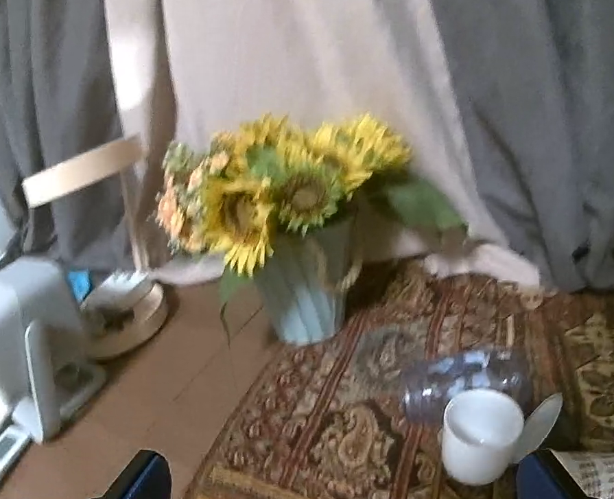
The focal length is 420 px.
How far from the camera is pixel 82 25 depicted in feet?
1.972

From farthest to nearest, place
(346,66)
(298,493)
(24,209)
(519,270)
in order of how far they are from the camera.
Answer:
(24,209), (519,270), (346,66), (298,493)

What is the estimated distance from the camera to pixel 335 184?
1.270 feet

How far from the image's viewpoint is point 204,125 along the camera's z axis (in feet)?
1.915

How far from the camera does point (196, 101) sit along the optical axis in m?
0.573

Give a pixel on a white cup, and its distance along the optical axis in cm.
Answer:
[481, 438], 28.5 cm

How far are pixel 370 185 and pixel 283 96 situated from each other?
0.172 meters

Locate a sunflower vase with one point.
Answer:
[304,286]

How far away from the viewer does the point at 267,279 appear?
48.9 cm

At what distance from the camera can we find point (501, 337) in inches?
19.31

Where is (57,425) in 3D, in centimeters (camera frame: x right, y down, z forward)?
(-31.2, 19.5, 41.8)

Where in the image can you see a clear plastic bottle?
(462, 375)

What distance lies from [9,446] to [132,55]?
58.7cm

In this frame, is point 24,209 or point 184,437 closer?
point 184,437

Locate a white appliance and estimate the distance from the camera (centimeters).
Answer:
(20, 341), 38.5 centimeters

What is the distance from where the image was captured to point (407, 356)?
1.579 feet

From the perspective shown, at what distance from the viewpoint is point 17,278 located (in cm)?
42.7

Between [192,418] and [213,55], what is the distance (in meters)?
0.466

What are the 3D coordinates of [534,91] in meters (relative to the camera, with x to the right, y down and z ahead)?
(0.238, -0.185, 0.392)

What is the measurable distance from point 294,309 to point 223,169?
192mm

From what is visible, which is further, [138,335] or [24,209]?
[24,209]
